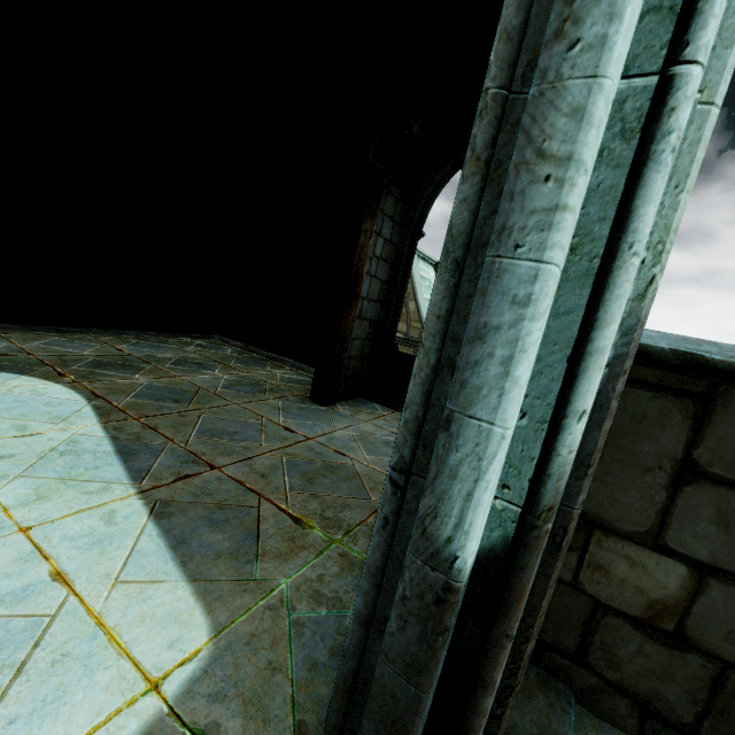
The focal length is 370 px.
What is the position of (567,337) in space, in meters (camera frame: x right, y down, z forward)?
(0.44, -0.07, 0.81)

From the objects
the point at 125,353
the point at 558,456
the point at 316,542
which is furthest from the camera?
the point at 125,353

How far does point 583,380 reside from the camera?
78 cm

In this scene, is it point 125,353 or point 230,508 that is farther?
point 125,353

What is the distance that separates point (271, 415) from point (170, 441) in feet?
4.46

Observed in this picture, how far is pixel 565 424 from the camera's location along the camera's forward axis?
2.63 ft

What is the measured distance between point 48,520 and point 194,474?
89 cm

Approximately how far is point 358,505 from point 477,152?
2.60m

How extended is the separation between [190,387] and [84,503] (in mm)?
2705

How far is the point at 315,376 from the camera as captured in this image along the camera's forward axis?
5.45 meters

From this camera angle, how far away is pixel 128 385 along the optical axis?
14.4 ft

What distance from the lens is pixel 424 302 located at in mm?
18297

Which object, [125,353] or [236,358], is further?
[236,358]

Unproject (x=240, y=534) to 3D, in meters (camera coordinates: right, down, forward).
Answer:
(-0.78, 1.03, 2.27)

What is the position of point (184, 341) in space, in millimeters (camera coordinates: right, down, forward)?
(-3789, -534, 7602)

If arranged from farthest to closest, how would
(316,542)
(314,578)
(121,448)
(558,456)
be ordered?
(121,448)
(316,542)
(314,578)
(558,456)

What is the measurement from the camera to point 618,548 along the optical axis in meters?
1.57

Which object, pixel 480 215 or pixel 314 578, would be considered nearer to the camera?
pixel 480 215

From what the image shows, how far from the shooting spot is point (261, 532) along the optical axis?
7.66 ft

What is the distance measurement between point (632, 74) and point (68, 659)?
2.46 metres

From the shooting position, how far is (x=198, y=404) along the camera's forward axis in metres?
4.27

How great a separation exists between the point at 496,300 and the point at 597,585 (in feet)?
5.11

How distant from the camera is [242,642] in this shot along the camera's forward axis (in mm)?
1603
